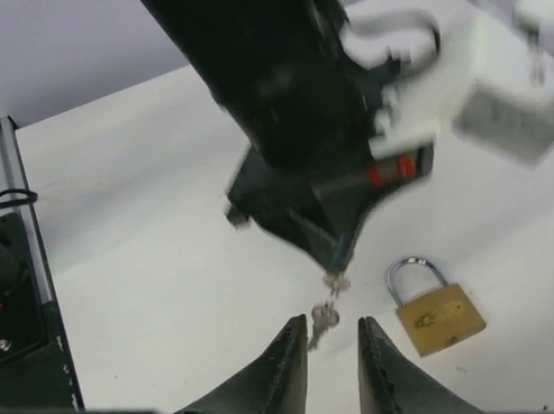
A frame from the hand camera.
[INFO] breadth of the large padlock: 6.6 centimeters.
